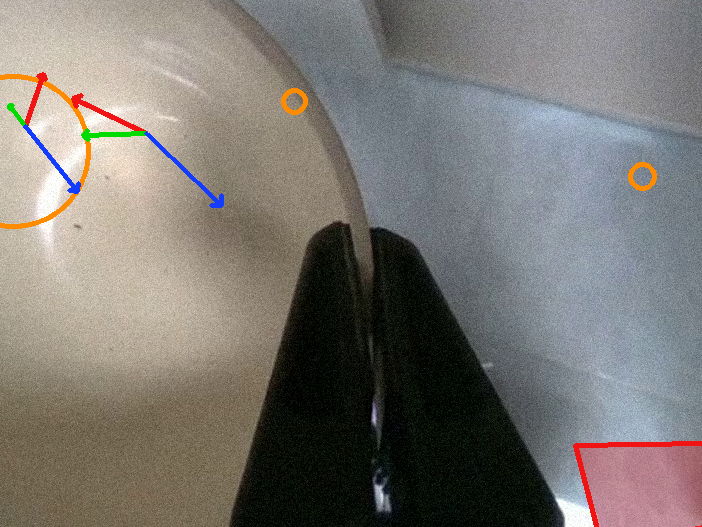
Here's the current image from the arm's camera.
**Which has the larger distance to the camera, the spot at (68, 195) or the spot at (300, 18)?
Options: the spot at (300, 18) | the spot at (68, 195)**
the spot at (300, 18)

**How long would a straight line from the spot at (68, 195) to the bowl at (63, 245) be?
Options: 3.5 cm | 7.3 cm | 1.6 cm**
1.6 cm

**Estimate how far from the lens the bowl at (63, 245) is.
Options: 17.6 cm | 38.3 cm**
17.6 cm

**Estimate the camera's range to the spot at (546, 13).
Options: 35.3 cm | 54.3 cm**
54.3 cm

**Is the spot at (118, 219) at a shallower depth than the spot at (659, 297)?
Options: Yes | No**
Yes

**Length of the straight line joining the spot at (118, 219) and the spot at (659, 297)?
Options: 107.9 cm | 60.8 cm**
60.8 cm

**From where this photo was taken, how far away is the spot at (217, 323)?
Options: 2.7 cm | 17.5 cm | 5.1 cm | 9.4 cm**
17.5 cm

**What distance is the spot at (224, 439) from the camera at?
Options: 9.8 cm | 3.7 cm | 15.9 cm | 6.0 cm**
15.9 cm

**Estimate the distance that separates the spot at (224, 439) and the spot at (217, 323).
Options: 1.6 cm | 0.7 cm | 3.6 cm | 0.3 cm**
3.6 cm

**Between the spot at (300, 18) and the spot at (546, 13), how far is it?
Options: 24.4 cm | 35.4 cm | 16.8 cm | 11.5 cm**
24.4 cm

